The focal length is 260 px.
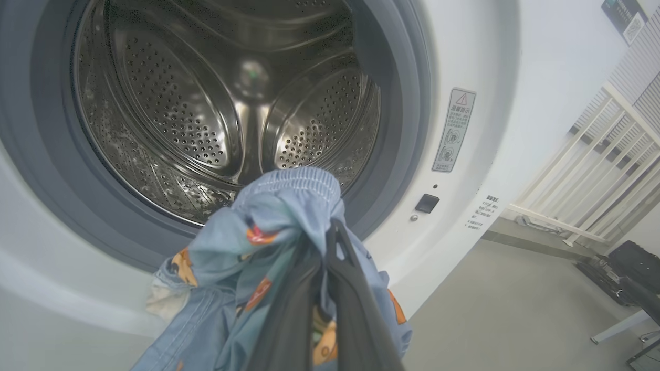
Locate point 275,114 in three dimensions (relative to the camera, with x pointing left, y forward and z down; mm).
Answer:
(103, 488, -136)

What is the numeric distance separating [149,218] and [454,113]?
1.018 feet

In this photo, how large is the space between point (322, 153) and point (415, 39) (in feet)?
1.310

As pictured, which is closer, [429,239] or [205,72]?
[429,239]

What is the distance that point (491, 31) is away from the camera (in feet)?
0.577

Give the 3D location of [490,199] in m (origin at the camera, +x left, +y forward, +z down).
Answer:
(-0.158, 0.255, 0.013)

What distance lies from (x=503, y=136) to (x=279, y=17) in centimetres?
35.2

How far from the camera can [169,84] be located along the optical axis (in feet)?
1.420

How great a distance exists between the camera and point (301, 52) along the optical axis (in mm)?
423

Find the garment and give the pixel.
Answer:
[278, 222]

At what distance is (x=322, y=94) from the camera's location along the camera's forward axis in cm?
48.9

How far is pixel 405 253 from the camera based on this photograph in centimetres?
29.7

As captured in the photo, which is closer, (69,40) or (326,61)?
(69,40)

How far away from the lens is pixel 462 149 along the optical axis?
232 millimetres

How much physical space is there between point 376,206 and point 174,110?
1.371 feet

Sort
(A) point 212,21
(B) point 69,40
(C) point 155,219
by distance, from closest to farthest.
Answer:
(B) point 69,40
(C) point 155,219
(A) point 212,21

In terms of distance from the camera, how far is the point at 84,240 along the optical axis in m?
0.211

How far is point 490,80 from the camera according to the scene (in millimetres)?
197

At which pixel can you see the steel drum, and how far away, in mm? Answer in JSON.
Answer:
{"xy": [231, 102], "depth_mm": 459}
